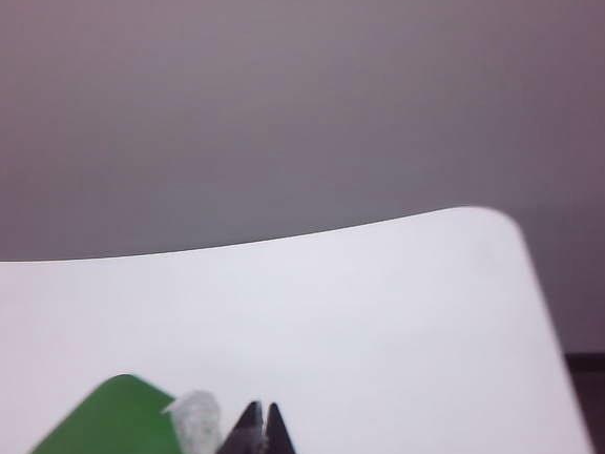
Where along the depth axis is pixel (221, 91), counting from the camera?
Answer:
about 76.8 centimetres
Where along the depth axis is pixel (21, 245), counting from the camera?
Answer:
about 108.9 centimetres
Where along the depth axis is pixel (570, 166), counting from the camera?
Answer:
about 73.5 centimetres
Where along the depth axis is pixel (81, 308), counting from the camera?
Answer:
about 49.0 centimetres
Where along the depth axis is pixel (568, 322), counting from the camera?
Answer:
about 94.8 centimetres
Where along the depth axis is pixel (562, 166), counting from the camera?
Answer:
about 73.8 centimetres
